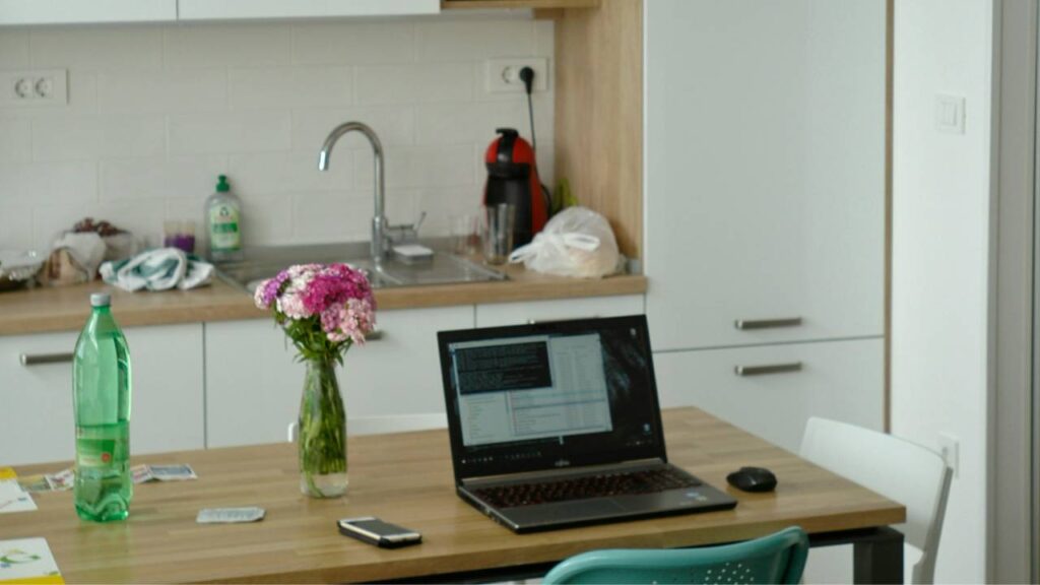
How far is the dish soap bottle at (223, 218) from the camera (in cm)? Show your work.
Edge pixels: (221, 174), (225, 262)
Actual span ≈ 24.1 cm
Span in pixels = √((225 − 221)² + (262 − 174)²) = 88 px
Focal length ≈ 1620 px
Depth = focal length × actual span ÷ span in pixels = 1620 × 24.1 ÷ 88 = 443.7 cm
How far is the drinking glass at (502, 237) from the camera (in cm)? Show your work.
Edge pixels: (500, 203), (500, 264)
Actual span ≈ 16.7 cm
Span in pixels = 264 − 203 = 61 px
Depth = focal length × actual span ÷ span in pixels = 1620 × 16.7 ÷ 61 = 443.5 cm
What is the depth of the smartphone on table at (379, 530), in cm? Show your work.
Edge pixels: (338, 520), (414, 545)
Actual span ≈ 12.0 cm
Span in pixels = √((414 − 338)² + (545 − 520)²) = 80 px
Depth = focal length × actual span ÷ span in pixels = 1620 × 12.0 ÷ 80 = 243.0 cm
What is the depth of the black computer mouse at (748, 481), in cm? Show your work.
Edge pixels: (726, 479), (777, 479)
Actual span ≈ 8.5 cm
Span in pixels = 777 − 726 = 51 px
Depth = focal length × actual span ÷ span in pixels = 1620 × 8.5 ÷ 51 = 270.0 cm
